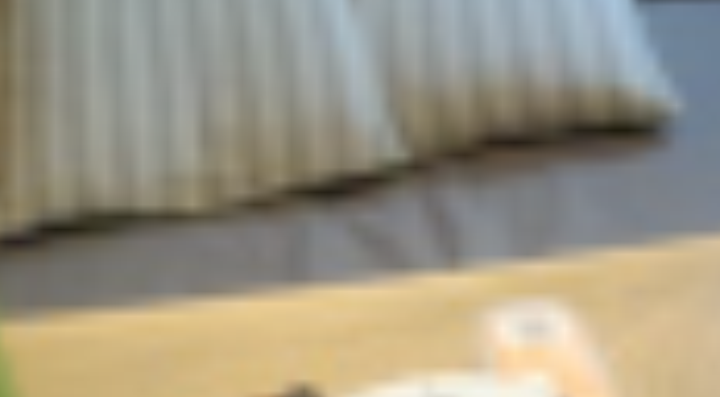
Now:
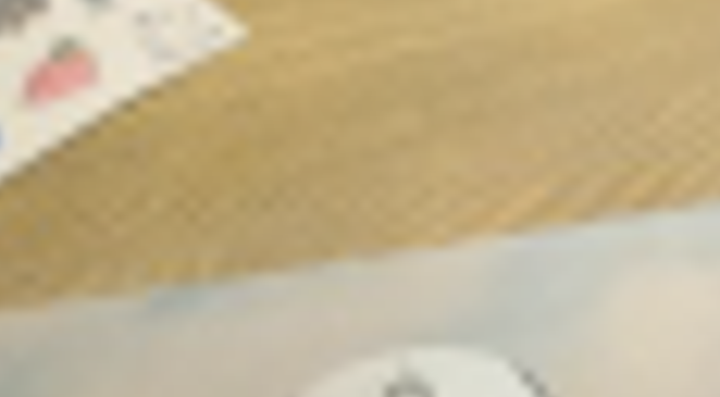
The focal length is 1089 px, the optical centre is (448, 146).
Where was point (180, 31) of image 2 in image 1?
out of view
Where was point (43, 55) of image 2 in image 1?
out of view
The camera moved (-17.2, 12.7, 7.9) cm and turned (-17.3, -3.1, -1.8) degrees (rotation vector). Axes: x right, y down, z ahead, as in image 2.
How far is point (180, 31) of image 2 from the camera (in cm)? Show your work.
Match in image 1: out of view, so can't triangulate
Estimated depth ≈ 36.4 cm
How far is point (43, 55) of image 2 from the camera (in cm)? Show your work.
Match in image 1: out of view, so can't triangulate
Estimated depth ≈ 36.1 cm
